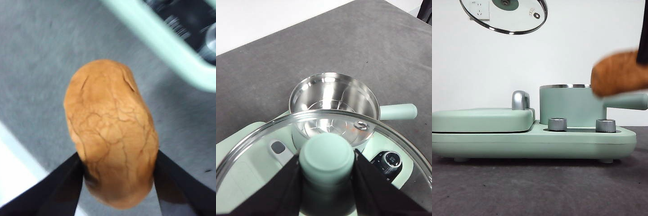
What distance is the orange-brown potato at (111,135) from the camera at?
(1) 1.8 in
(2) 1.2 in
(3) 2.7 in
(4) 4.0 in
4
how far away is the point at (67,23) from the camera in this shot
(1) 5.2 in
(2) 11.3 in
2
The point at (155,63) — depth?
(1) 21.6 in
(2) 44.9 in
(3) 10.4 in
3
